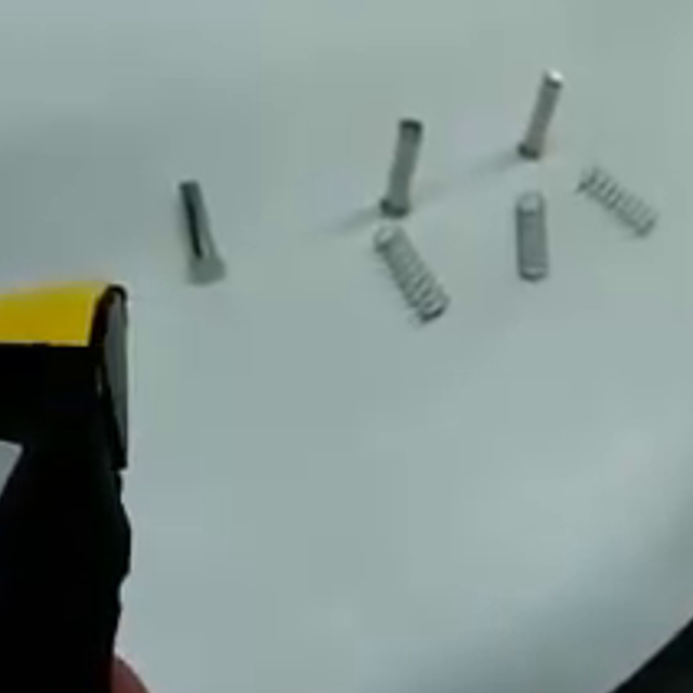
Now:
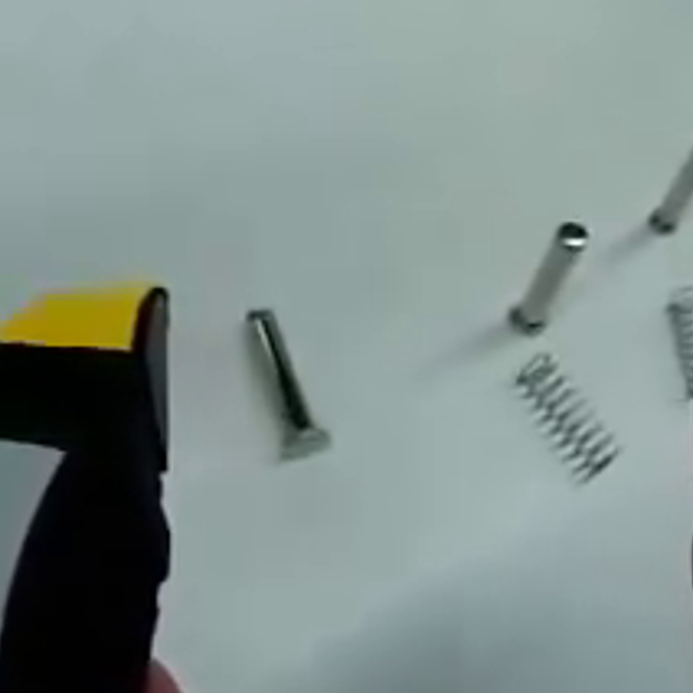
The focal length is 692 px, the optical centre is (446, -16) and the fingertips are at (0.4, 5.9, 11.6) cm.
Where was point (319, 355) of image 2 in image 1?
[230, 219]
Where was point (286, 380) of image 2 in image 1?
[193, 220]
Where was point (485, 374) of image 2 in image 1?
[356, 244]
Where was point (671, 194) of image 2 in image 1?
[532, 127]
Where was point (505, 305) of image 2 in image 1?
[378, 198]
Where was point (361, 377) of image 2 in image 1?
[264, 238]
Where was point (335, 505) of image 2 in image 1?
[224, 319]
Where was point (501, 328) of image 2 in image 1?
[373, 212]
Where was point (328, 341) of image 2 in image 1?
[239, 211]
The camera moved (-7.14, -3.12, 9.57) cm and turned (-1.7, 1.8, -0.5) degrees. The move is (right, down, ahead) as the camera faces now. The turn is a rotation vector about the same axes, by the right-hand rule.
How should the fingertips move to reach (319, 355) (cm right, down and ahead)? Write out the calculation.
In image 1: (230, 219)
Lens distortion: too large to triangulate
Estimated depth ≈ 23.1 cm
Right of the camera ≈ -4.8 cm
Down from the camera ≈ 14.0 cm
Offset = (right, down, depth) - fingertips = (-4.8, 14.0, 23.1) - (0.4, 5.9, 11.6) = (-5.2, 8.1, 11.5) cm
Between the fingers? no
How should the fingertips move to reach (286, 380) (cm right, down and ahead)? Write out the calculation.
In image 1: (193, 220)
Lens distortion: too large to triangulate
Estimated depth ≈ 21.1 cm
Right of the camera ≈ -5.7 cm
Down from the camera ≈ 14.0 cm
Offset = (right, down, depth) - fingertips = (-5.7, 14.0, 21.1) - (0.4, 5.9, 11.6) = (-6.1, 8.1, 9.5) cm
Between the fingers? no
